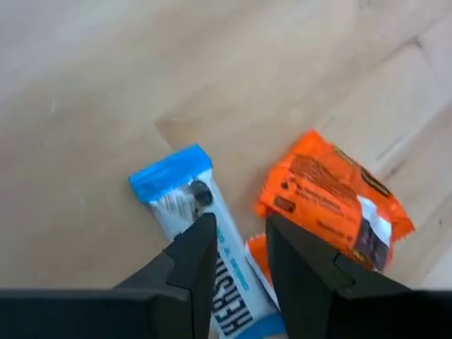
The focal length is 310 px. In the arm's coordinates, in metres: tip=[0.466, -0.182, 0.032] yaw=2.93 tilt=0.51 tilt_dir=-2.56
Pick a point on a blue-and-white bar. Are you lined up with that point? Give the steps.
Blue-and-white bar: at (230, 252)
Where the gripper would land: (220, 217)
Offset right in the image ≈ 0.004 m
Offset up in the image ≈ -0.015 m
Image right, in the arm's axes = (cos(yaw), sin(yaw)) = (cos(2.93), sin(2.93)) = (-0.978, 0.210)
Image up, in the arm's axes = (-sin(yaw), cos(yaw)) = (-0.210, -0.978)
Move = offset right × image right + offset up × image up = 0.004 × (-0.978, 0.210) + (-0.015) × (-0.210, -0.978) = (-0.001, 0.016) m
Goal = tip + move = (0.466, -0.182) + (-0.001, 0.016) = (0.465, -0.166) m
Length of the move = √((-0.001)² + 0.016²) = 0.016 m
Lined up (within 0.02 m)? 0.016 < 0.02, so yes
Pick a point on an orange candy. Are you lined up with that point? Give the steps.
Orange candy: at (332, 198)
Where the gripper would land: (220, 217)
Offset right in the image ≈ 0.050 m
Offset up in the image ≈ 0.008 m
Image right, in the arm's axes = (cos(yaw), sin(yaw)) = (cos(2.93), sin(2.93)) = (-0.978, 0.210)
Image up, in the arm's axes = (-sin(yaw), cos(yaw)) = (-0.210, -0.978)
Move = offset right × image right + offset up × image up = 0.050 × (-0.978, 0.210) + 0.008 × (-0.210, -0.978) = (-0.051, 0.003) m
Goal = tip + move = (0.466, -0.182) + (-0.051, 0.003) = (0.415, -0.179) m
Length of the move = √((-0.051)² + 0.003²) = 0.051 m
Lined up (within 0.02 m)? 0.051 ≥ 0.02, so no
